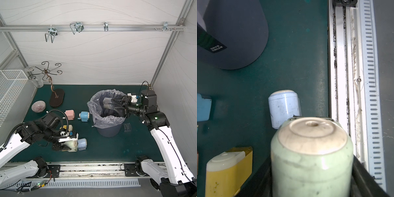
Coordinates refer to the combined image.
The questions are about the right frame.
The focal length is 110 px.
[request] Does point x=216, y=128 lie beyond 0.1 metres of the camera?
[reply] Yes
[request] Compare the depth of point x=309, y=86 and point x=281, y=142; which is closer to the camera?
[reply] Should be point x=281, y=142.
[request] In terms of depth, which comes first from the camera: the green sharpener at x=311, y=153 or point x=208, y=32?
[reply] The green sharpener at x=311, y=153, it seems.
[request] Which would the camera see as farther away: point x=337, y=147 or point x=237, y=156?
[reply] That's point x=237, y=156.
[request] What depth would a depth sensor at the camera report for point x=344, y=151? Measure in m. No need to be exact.
[reply] 0.06 metres.
[request] How far do you reckon the green sharpener at x=311, y=153 is from point x=344, y=151? Measure in m. No need to be exact.
[reply] That's roughly 0.02 metres.
[request] Point x=237, y=156 to point x=208, y=32, how far? Measure in m. No need to be exact.
[reply] My estimate is 0.20 metres.
[request] Distance, point x=309, y=86 to point x=337, y=147? Measure in m. No need to be exact.
[reply] Around 0.23 metres, point to point.
